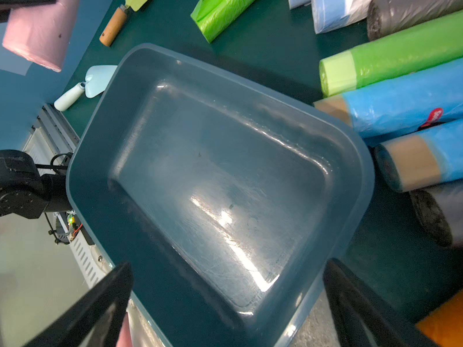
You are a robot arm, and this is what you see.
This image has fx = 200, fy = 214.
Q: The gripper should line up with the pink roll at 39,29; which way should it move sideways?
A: left
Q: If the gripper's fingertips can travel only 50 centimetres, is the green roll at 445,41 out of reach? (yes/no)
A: no
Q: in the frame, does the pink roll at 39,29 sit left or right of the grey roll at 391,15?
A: left
